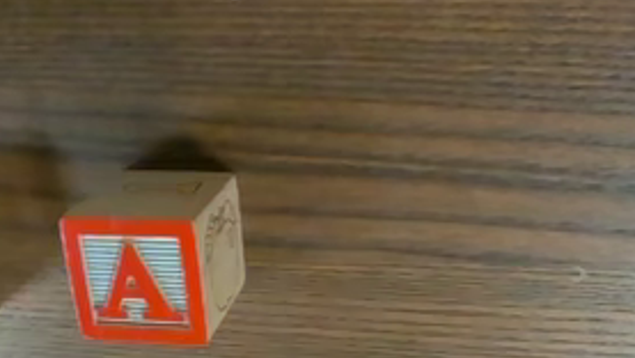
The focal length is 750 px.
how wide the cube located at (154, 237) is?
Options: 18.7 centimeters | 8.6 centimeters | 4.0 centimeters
4.0 centimeters

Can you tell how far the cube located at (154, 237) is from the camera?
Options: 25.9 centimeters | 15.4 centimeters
15.4 centimeters

